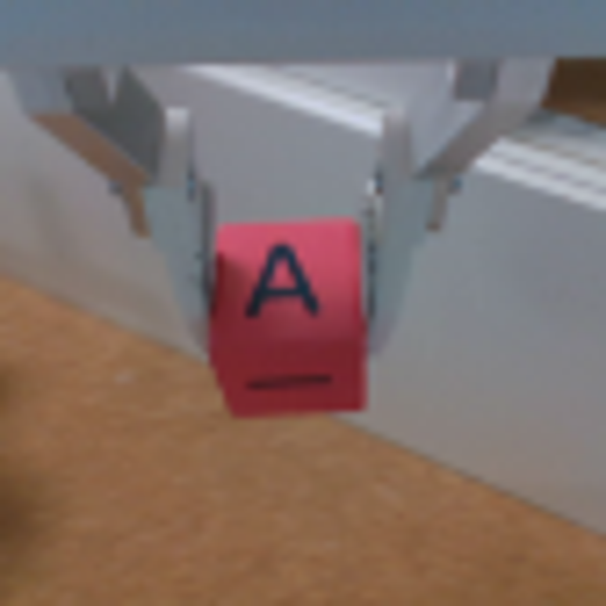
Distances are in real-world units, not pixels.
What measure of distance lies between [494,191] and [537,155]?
26 mm

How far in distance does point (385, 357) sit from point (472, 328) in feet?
0.22

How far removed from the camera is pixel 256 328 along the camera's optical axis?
0.557 feet

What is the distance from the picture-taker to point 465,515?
47.4 centimetres

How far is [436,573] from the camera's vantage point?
1.475ft

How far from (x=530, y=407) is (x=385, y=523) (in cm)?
11.6

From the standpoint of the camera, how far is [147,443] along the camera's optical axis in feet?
1.62

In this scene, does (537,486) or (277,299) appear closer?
(277,299)

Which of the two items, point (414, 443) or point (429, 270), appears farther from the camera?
point (414, 443)

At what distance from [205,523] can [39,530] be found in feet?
0.32

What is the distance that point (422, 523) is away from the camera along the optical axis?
46.9 centimetres

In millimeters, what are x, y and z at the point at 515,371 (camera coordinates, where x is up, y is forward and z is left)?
(-37, 413, -111)

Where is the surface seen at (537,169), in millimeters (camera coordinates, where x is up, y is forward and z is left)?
(60, 339, -101)

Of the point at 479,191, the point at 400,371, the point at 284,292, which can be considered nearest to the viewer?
the point at 284,292

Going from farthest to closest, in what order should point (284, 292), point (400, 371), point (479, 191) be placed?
point (400, 371), point (479, 191), point (284, 292)

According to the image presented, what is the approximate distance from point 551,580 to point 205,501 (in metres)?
0.21

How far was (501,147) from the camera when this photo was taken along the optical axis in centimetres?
34.6

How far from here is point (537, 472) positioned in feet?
1.51

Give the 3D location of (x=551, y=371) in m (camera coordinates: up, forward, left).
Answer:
(-0.036, 0.401, -0.127)

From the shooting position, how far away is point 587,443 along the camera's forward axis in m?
0.43

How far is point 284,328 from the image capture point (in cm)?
16.9

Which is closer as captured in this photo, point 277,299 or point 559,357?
point 277,299

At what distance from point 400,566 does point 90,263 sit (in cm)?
28.0
